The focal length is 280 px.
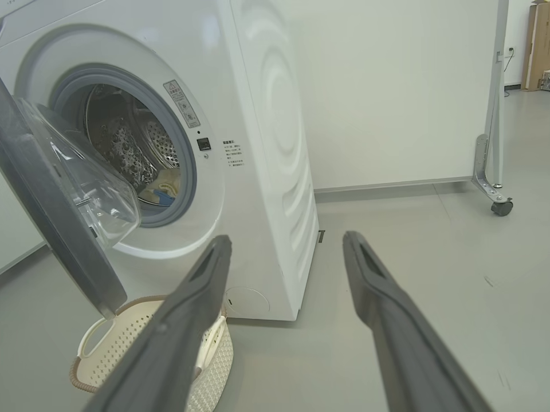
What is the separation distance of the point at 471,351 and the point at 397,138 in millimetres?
698

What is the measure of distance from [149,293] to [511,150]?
156.8cm

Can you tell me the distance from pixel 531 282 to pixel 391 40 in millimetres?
767

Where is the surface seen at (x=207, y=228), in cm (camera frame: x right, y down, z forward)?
(-13.7, 4.5, 58.6)

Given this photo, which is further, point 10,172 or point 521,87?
point 521,87

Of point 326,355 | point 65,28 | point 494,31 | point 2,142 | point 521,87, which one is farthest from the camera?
point 521,87

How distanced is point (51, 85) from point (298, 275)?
0.620 m

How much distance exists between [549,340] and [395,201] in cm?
64.8

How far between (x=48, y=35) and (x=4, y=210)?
98.2 centimetres

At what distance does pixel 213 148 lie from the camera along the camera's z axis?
490 mm

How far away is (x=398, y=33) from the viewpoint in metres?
0.829

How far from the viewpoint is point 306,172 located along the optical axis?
2.651 feet

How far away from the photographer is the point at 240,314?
0.678m

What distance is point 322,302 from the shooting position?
0.707 m

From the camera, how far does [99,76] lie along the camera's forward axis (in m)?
0.464

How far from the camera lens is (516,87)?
210.1cm

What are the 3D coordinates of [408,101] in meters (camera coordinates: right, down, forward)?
(0.448, -0.350, 0.912)

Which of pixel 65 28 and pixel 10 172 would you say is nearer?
pixel 10 172

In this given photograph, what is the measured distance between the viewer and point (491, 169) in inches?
37.90

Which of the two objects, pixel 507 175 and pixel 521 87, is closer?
pixel 507 175

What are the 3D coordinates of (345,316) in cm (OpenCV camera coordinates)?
(16.7, 25.9, 65.2)

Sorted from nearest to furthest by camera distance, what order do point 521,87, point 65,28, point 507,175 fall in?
point 65,28
point 507,175
point 521,87

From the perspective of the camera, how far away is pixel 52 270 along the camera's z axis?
3.831 feet
